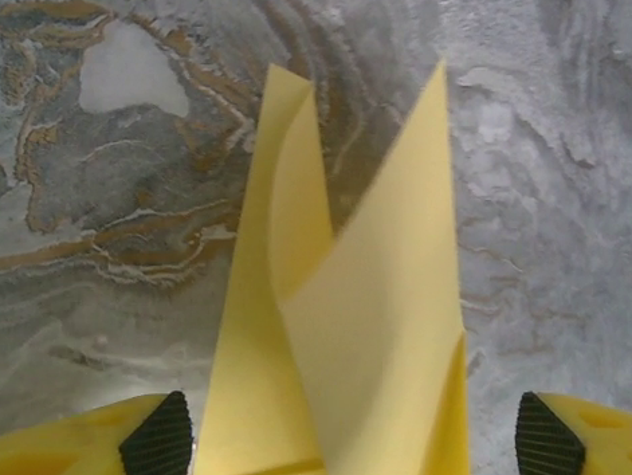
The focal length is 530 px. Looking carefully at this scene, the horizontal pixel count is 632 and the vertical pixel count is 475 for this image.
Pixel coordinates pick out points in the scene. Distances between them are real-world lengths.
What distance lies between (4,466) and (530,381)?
207mm

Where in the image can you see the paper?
(366, 345)

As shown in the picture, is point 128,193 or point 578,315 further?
point 578,315

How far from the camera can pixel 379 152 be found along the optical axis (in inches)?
5.92

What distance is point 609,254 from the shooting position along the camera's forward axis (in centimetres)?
27.3

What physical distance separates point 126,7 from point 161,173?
3.2 cm

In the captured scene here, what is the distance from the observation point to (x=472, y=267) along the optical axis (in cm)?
18.7

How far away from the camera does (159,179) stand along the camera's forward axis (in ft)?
0.358

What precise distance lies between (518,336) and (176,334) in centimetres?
15.2

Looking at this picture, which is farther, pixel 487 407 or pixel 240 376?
pixel 487 407

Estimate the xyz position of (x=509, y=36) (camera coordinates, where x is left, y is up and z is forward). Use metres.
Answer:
(-0.072, 0.075, 0.191)

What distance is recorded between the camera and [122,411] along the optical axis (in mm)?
83

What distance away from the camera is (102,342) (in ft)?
0.345

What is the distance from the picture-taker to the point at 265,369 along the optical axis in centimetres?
13.0

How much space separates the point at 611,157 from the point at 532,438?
0.746ft

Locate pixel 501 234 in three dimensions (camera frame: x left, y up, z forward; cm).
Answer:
(-7.1, 0.1, 19.8)

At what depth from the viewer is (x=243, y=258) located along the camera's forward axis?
12.4cm

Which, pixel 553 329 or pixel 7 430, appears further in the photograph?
pixel 553 329
